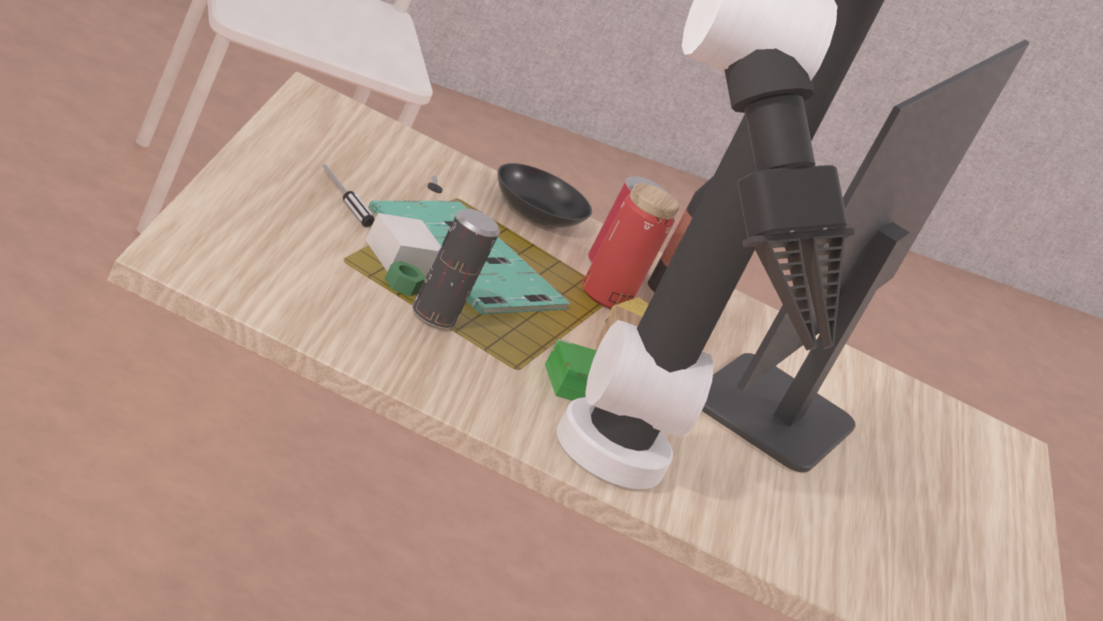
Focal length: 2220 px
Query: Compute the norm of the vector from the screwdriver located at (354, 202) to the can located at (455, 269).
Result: approx 0.25 meters
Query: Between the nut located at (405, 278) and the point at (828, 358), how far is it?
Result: Estimated: 0.51 meters.
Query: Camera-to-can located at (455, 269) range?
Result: I'd estimate 2.48 meters.
